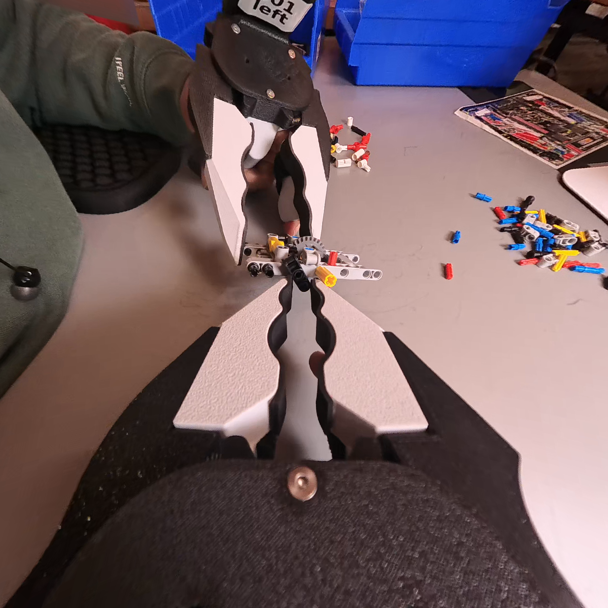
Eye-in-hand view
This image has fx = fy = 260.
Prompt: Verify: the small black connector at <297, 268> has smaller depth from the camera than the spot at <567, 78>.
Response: yes

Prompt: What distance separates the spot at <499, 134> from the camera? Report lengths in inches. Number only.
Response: 13.7

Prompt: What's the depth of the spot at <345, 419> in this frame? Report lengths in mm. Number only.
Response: 69

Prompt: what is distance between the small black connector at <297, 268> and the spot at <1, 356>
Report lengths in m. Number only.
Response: 0.190

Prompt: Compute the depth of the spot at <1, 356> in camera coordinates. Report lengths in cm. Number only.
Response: 15.6

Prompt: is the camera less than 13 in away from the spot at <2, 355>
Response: yes

